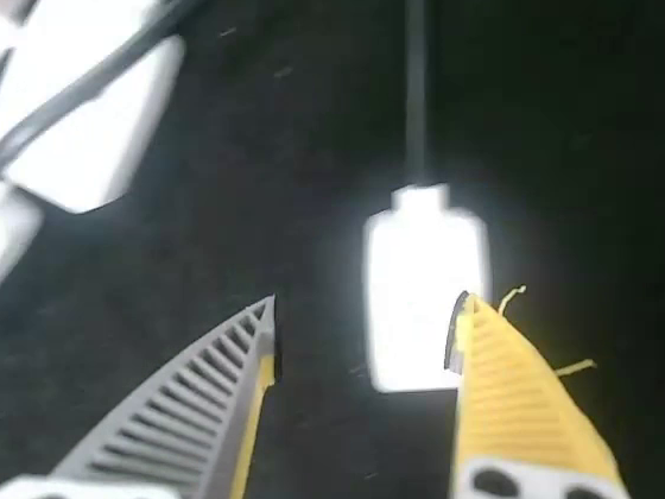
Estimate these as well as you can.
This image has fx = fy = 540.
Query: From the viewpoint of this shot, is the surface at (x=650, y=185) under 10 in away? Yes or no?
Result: Yes
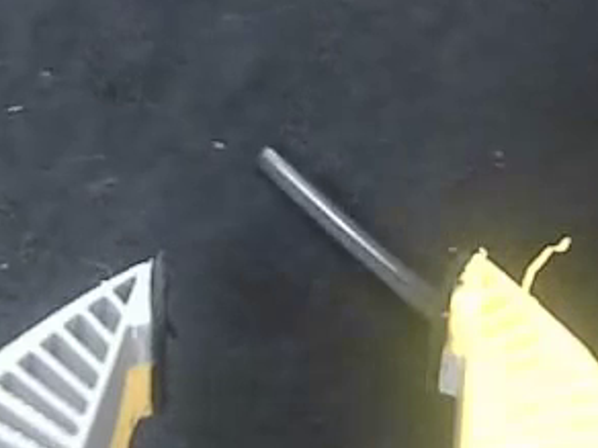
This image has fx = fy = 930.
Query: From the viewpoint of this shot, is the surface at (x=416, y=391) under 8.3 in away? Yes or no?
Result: Yes
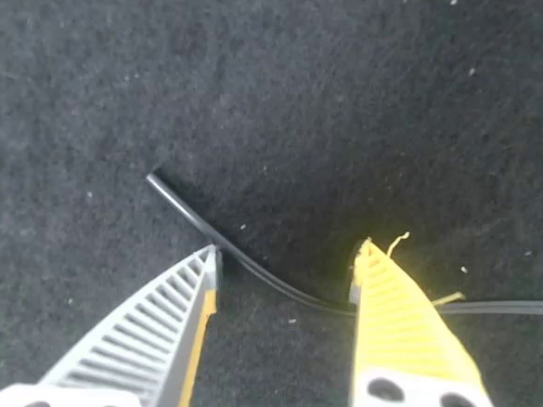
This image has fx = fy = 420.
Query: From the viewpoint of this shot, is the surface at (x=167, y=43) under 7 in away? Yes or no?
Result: Yes
